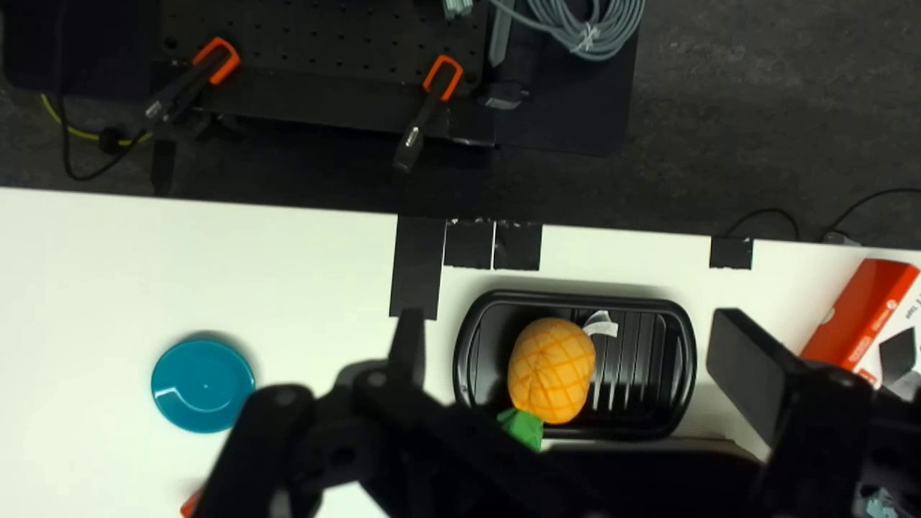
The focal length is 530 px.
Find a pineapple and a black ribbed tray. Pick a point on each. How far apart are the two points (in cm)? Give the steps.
Pineapple: pixel (550, 370), depth: about 48.1 cm
Black ribbed tray: pixel (683, 359), depth: about 55.5 cm
Difference across the image: about 15.2 cm
Depth difference = 55.5 - 48.1 = 7.4 cm
Straight-line distance = sqrt(difference across the image^2 + depth difference^2) = sqrt(15.2^2 + 7.4^2) = 16.9 cm
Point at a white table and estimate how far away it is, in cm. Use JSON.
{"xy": [302, 280], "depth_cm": 53.8}
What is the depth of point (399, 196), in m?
1.32
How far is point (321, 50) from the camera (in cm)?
52.9
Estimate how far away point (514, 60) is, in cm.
52.6
